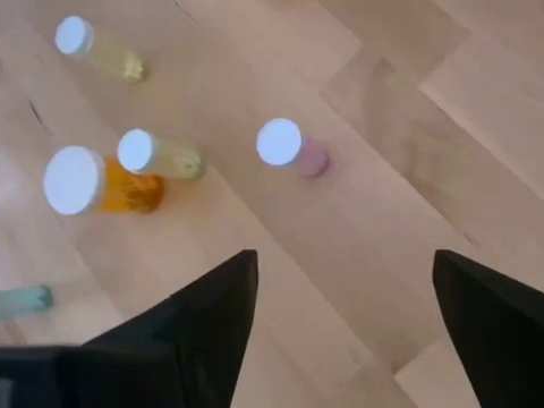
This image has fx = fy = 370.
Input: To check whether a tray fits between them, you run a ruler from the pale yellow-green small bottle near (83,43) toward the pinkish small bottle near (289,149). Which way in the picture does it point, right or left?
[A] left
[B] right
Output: B
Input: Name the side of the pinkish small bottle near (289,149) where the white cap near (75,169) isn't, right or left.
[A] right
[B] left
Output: A
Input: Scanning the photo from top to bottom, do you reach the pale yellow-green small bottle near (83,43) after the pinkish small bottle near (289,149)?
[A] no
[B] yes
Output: A
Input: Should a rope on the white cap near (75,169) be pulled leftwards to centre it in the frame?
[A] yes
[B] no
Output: B
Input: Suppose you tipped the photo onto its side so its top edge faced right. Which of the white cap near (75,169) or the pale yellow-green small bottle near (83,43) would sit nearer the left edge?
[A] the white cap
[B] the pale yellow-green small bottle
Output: A
